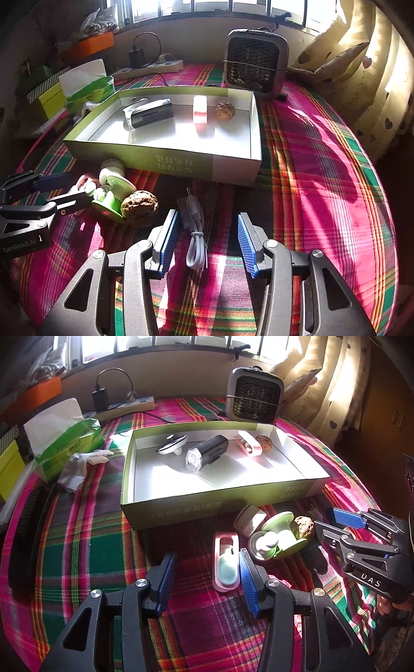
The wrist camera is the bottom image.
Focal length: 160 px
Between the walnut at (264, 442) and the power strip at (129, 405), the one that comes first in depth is the walnut.
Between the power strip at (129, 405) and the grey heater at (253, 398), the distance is 315 millimetres.
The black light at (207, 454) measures 28 millimetres across.
